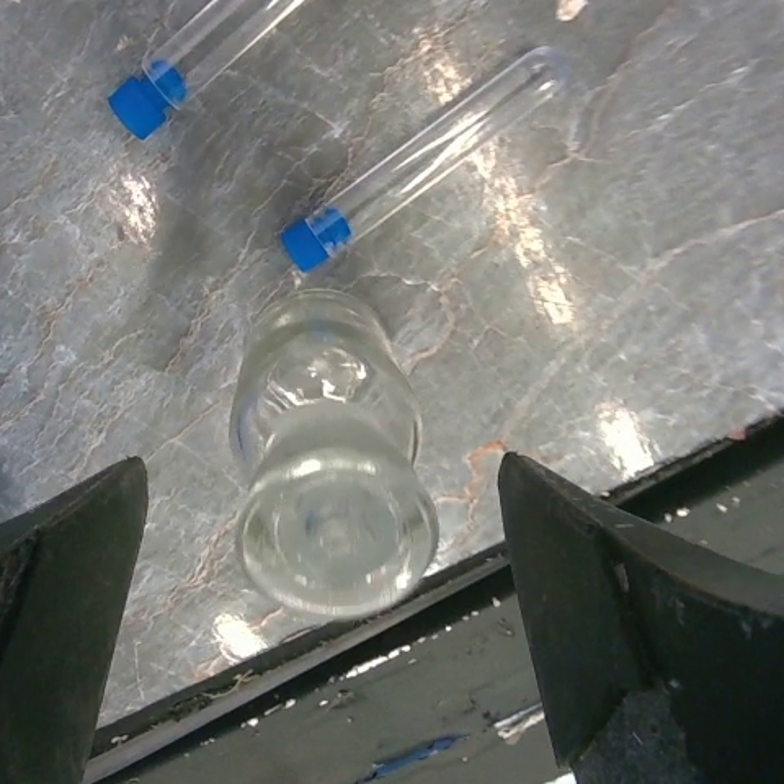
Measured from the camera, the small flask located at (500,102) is 17 cm away.
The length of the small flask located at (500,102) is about 9 cm.
